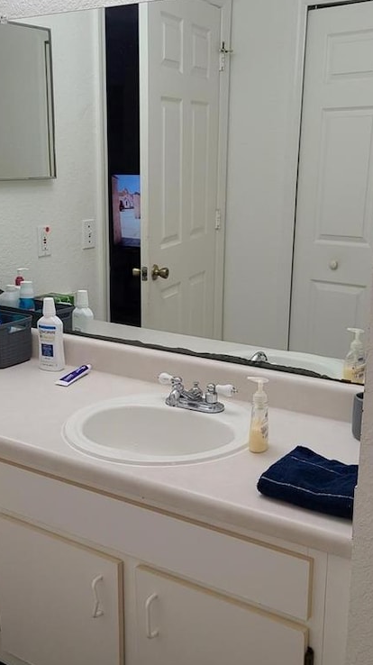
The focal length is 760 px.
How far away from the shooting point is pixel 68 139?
2.12 meters

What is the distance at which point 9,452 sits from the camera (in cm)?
166

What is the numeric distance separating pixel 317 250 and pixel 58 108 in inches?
34.0

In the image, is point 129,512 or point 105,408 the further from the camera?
point 105,408

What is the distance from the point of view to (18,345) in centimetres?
219

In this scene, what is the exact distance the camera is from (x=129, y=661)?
5.25ft

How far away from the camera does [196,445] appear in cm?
178

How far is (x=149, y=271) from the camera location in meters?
2.04

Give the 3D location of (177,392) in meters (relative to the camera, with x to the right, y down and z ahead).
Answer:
(-0.02, 0.15, 1.84)

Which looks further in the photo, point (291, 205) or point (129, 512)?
point (291, 205)

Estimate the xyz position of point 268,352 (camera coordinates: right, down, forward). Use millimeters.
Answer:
(201, 51, 1889)

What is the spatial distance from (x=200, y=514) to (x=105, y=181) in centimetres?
102

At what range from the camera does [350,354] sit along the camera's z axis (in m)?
1.77

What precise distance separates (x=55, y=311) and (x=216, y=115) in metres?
0.73

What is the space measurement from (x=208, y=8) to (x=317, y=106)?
36 cm

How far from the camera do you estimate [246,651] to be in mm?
1414

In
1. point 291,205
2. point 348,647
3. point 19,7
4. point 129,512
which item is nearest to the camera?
point 348,647

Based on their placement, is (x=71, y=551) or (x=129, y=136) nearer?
(x=71, y=551)

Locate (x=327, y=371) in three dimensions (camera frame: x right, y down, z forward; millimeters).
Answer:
(332, 93, 1803)

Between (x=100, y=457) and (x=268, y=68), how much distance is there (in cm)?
94

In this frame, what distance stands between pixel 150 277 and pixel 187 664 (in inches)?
38.6

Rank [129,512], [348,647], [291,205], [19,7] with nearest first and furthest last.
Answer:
[348,647] < [129,512] < [291,205] < [19,7]

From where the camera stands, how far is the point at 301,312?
182cm
